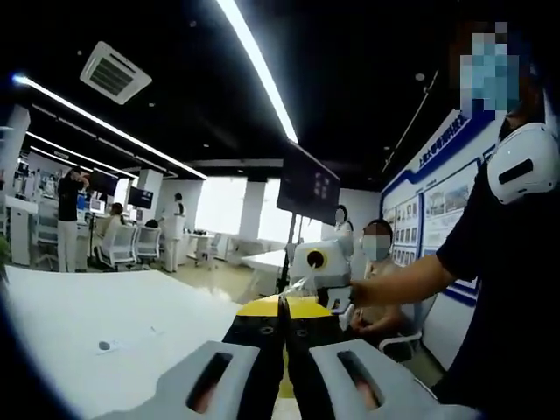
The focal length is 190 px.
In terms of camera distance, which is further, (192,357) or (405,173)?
(405,173)

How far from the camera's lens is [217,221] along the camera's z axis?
17.648 ft

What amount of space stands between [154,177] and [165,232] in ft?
11.67

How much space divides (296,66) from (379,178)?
3251 mm

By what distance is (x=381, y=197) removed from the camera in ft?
14.38

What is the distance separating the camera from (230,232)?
5228 mm

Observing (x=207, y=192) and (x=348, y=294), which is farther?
(x=207, y=192)

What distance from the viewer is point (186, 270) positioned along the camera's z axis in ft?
11.48

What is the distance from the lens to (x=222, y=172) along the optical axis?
18.192 ft

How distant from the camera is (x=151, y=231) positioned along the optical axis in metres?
2.45

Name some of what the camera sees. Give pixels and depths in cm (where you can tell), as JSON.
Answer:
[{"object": "hanging monitor", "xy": [308, 184], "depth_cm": 100.3}, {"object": "dark shirt", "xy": [512, 289]}]

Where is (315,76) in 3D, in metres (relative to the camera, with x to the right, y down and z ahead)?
(0.373, -1.536, 1.706)

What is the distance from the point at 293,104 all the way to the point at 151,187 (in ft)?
18.37

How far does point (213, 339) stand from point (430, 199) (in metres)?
2.51

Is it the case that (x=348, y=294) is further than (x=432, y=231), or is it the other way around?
(x=432, y=231)

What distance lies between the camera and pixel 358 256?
4.36m

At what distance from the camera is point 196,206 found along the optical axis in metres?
5.57

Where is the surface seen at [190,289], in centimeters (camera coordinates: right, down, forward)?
(-51.9, 44.3, 87.8)
